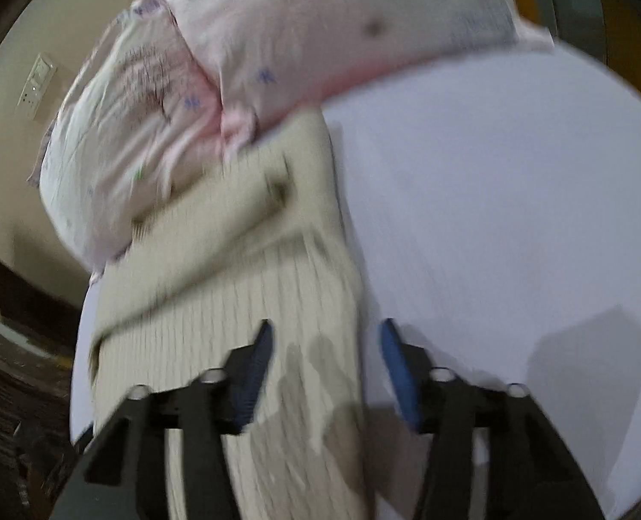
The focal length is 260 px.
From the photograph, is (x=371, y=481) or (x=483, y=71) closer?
(x=371, y=481)

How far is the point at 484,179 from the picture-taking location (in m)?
0.146

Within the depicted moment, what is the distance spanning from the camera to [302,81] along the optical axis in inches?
11.47

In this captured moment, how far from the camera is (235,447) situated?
5.40 inches

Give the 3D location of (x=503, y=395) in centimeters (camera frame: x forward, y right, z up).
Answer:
(6.2, 5.9, -4.4)

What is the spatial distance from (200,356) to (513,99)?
0.350m

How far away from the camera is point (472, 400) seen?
0.061m

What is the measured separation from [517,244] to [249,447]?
0.201 meters

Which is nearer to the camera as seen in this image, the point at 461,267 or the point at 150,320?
the point at 461,267

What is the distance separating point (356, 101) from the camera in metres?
0.269

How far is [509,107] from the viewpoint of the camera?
6.13 inches

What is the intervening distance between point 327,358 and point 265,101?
32.9 cm

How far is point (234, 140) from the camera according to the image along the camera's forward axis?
12.61 inches

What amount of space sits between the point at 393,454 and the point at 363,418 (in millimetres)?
25

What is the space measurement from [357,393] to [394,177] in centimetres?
14.8

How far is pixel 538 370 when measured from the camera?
0.083 metres

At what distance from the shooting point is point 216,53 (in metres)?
0.254

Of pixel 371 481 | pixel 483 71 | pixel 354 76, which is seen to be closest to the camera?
pixel 371 481

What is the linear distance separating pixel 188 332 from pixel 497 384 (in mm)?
230

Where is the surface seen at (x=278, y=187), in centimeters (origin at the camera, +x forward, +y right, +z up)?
(22.7, -3.7, 6.4)

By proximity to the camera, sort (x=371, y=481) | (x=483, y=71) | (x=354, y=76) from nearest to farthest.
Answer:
(x=371, y=481), (x=483, y=71), (x=354, y=76)

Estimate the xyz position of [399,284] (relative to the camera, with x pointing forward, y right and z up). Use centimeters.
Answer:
(14.4, 4.5, -1.4)

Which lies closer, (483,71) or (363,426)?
(363,426)
